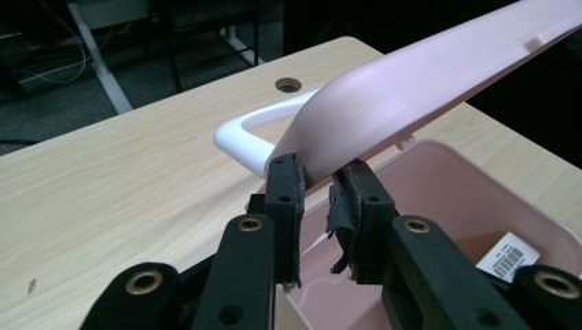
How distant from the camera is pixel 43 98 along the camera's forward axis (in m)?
1.43

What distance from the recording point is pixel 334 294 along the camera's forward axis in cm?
31.8

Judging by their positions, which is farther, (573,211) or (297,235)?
(573,211)

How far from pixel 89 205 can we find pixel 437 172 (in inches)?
16.15

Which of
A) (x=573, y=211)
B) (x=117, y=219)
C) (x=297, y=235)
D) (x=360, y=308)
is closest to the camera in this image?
(x=297, y=235)

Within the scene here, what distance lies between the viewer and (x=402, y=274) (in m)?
0.06

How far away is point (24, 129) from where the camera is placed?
128.9cm

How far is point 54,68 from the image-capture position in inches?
62.29

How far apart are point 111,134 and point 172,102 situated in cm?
10.9

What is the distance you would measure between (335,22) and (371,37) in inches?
8.64

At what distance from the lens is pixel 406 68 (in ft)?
0.29

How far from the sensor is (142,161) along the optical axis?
1.373ft

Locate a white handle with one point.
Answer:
(236,135)

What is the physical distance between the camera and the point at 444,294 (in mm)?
50

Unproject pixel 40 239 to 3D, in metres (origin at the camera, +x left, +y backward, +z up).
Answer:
(0.285, -0.336, -0.085)

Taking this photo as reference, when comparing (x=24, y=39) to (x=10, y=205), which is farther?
(x=24, y=39)

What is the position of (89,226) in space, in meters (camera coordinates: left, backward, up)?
(0.238, -0.351, -0.072)

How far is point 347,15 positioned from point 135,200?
4.349 ft
